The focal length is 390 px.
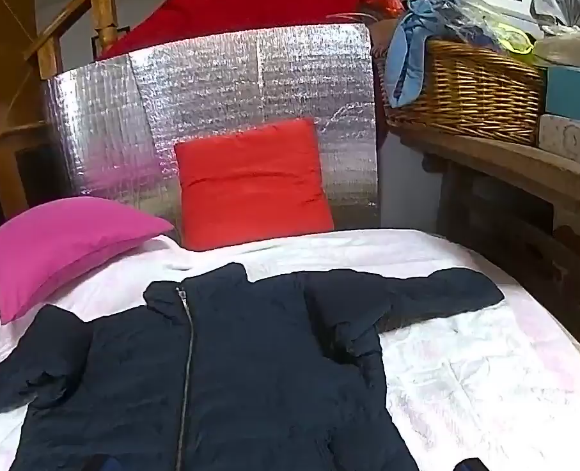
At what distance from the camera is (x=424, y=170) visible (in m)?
1.285

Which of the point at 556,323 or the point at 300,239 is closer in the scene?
the point at 556,323

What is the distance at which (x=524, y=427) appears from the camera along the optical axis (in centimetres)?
36.3

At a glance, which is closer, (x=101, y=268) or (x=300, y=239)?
(x=101, y=268)

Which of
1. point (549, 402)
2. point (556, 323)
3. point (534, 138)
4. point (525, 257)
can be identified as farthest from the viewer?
point (525, 257)

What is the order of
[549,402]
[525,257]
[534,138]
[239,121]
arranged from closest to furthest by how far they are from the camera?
[549,402] < [534,138] < [525,257] < [239,121]

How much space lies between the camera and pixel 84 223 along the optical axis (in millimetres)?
767

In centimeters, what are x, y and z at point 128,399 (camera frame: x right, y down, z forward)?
(-21.8, 20.7, 45.8)

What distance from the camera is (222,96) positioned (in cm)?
116.3

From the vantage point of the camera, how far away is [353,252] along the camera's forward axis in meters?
0.873

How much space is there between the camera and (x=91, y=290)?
2.525ft

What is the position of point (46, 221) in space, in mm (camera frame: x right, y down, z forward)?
(-531, -63, 757)

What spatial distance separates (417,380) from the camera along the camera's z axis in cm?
46.4

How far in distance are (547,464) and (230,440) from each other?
357 millimetres

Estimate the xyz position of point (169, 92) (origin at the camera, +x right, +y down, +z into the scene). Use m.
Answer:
(-0.360, -0.462, 1.137)

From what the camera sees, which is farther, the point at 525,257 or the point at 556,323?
the point at 525,257

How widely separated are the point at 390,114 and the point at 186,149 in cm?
60.1

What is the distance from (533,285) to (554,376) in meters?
0.582

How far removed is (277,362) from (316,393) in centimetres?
8.5

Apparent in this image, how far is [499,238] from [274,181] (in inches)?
27.55

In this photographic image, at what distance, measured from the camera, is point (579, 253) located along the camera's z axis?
2.471 feet

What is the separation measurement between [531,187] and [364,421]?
1.681ft

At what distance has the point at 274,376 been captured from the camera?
468 millimetres
